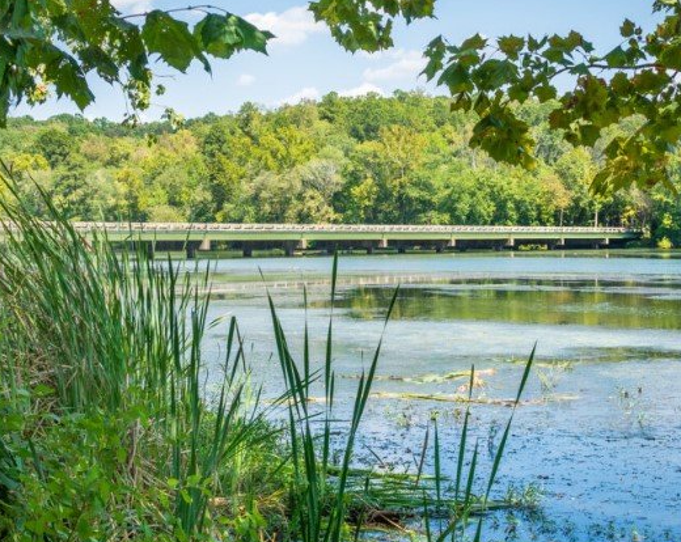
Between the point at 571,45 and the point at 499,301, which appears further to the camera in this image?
the point at 499,301

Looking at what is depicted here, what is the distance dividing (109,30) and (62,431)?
969mm

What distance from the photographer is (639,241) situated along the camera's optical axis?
69.6 metres

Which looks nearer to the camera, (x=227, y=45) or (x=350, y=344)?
(x=227, y=45)

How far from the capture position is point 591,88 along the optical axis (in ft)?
11.9

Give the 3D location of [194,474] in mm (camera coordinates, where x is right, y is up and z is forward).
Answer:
(-361, -503, 2694)

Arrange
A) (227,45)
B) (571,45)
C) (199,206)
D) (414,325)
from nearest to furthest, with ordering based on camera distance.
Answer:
1. (227,45)
2. (571,45)
3. (414,325)
4. (199,206)

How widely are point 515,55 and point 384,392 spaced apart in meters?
5.64

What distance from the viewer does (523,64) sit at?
3615mm

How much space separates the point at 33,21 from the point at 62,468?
3.96ft

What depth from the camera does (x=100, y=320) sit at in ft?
13.1

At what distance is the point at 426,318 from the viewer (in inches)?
647

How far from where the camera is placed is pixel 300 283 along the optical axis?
26.9 meters

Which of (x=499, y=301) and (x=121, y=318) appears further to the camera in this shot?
(x=499, y=301)

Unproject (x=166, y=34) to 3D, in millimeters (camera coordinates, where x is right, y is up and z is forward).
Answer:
(-338, 460, 2147)

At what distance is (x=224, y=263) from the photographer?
4332 cm

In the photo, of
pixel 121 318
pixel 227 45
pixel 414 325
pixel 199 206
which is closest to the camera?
pixel 227 45

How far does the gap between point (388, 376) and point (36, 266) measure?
19.5 feet

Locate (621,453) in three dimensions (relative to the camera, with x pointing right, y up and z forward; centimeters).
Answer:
(169, -110, 665)

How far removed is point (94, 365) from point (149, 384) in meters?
0.22

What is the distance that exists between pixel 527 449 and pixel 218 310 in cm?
1081

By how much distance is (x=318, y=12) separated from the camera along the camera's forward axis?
16.7ft

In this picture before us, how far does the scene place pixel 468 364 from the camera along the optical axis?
1091cm
